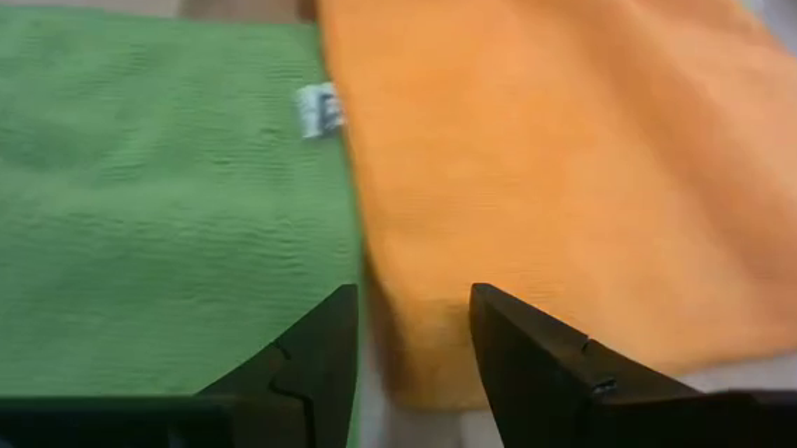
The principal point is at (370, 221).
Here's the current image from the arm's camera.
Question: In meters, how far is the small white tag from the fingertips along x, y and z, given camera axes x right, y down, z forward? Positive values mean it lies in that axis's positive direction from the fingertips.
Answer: (-0.028, -0.060, 0.045)

